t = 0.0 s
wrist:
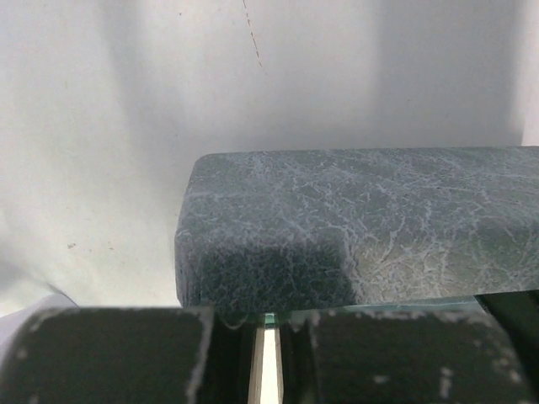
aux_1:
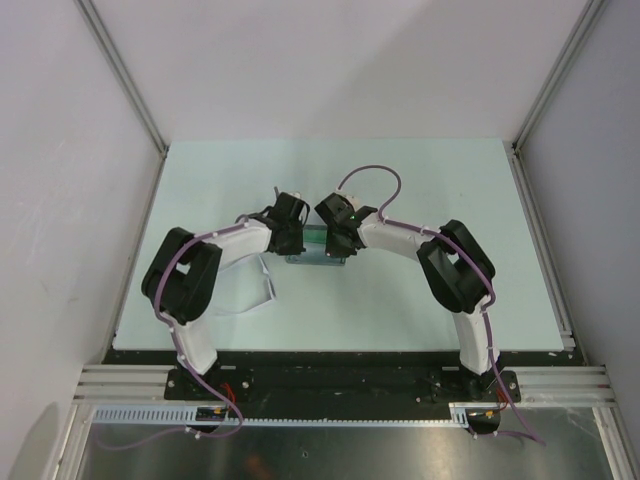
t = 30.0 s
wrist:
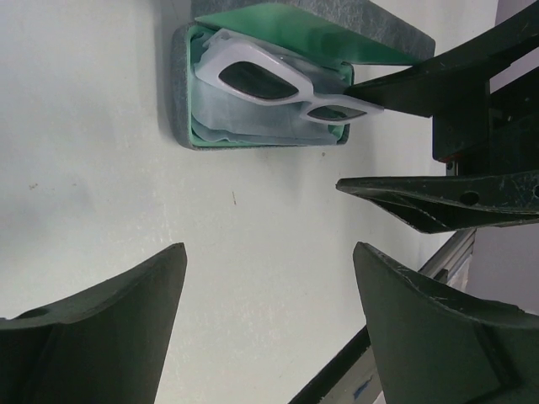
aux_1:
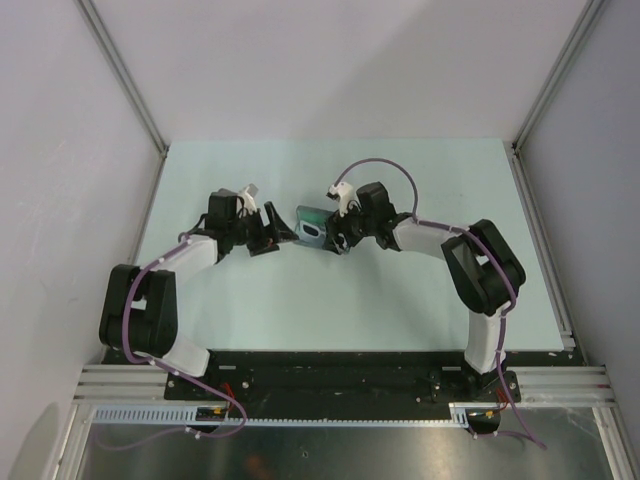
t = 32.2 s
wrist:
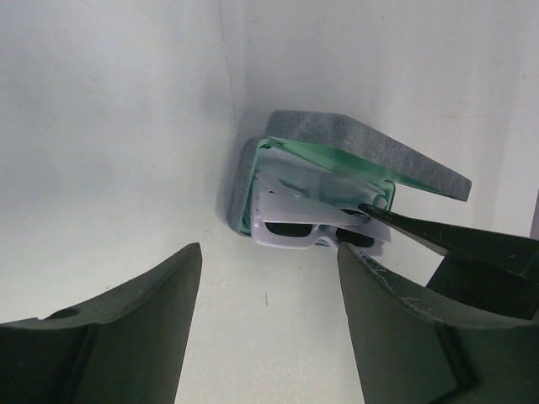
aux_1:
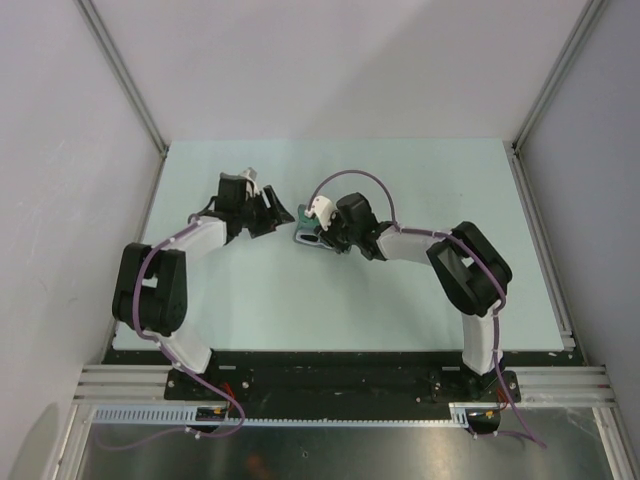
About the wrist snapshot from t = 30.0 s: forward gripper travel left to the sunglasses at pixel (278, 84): 10.9 centimeters
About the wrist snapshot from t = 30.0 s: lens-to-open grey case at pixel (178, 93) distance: 18.1 centimeters
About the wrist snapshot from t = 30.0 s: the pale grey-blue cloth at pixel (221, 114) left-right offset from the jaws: 2.9 centimeters left
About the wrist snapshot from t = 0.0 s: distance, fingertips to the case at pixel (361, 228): 8.9 centimeters
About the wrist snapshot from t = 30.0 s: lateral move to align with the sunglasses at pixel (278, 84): 0.6 centimeters right
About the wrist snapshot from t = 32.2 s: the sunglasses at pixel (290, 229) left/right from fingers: 1.5 centimeters right
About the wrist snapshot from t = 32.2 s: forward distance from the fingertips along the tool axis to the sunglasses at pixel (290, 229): 5.3 centimeters
